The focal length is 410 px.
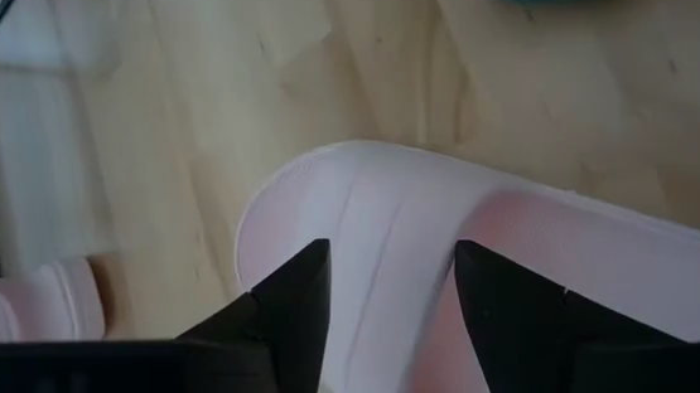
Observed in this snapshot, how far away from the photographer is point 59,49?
1.228ft

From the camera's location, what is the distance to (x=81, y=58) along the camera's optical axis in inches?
13.86

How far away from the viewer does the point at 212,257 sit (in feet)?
0.86

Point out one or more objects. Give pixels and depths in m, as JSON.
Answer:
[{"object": "strap", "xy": [386, 289], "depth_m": 0.136}]

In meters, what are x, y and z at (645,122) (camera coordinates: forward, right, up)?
(0.134, 0.100, 0.025)

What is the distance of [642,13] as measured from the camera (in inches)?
5.25

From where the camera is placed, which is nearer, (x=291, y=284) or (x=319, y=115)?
(x=291, y=284)

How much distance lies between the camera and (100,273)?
34.3 centimetres

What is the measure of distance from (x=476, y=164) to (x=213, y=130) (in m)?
0.17

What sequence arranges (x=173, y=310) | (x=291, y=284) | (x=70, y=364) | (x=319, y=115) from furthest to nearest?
(x=173, y=310) → (x=319, y=115) → (x=291, y=284) → (x=70, y=364)

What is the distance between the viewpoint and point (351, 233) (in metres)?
0.15

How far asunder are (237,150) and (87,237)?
0.20 m

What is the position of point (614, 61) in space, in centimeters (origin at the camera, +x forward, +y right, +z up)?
(13.8, 9.2, 4.7)

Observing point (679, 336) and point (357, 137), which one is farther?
point (357, 137)

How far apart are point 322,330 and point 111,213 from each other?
0.30m

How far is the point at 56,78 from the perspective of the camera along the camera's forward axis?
0.38 m

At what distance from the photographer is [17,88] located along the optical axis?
43.2 cm

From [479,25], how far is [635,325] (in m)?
0.14
